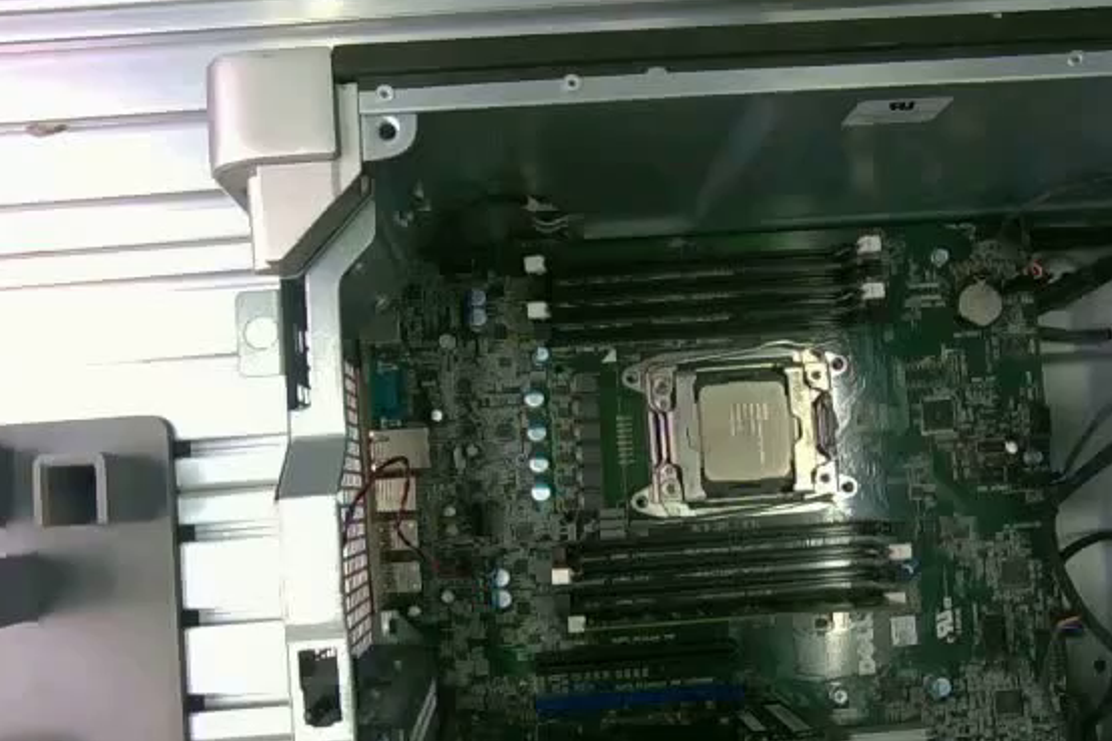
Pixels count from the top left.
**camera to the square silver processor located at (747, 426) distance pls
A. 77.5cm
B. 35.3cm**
B. 35.3cm

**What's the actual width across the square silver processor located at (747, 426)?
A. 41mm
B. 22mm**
A. 41mm

